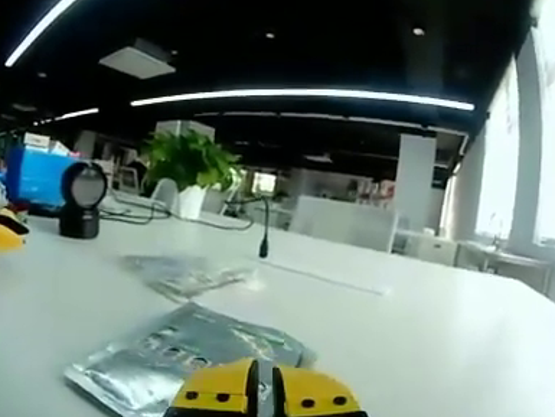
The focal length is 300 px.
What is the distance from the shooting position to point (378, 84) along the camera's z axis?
3624mm

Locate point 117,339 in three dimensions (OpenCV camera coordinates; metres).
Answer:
(-0.128, 0.105, 0.205)

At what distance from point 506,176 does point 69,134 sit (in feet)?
23.950

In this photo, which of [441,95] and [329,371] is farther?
[441,95]

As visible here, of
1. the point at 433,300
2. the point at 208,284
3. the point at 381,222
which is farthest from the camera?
the point at 381,222

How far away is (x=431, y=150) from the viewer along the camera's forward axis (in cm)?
490.4

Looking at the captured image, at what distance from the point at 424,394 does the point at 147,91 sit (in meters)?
5.768

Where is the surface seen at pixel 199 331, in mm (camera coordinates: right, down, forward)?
(-65, 102, 235)

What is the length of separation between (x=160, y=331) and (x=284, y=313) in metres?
0.150

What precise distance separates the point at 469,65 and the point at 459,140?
229.4 centimetres

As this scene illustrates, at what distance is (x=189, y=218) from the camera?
42.06 inches

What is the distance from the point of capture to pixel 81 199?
46.1cm

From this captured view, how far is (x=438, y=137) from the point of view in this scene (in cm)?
482.1

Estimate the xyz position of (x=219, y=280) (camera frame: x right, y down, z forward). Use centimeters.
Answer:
(-7.7, 9.6, 39.6)

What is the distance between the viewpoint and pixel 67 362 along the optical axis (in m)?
0.153

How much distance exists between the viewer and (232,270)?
17.93 inches

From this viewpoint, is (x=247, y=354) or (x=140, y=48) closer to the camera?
(x=247, y=354)

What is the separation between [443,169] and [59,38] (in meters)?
6.861

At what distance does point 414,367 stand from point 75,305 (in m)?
0.324

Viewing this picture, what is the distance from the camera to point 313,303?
0.378 m

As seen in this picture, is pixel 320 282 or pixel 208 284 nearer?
pixel 208 284

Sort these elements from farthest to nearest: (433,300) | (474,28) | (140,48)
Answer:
(140,48) > (474,28) > (433,300)

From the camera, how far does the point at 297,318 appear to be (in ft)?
1.053
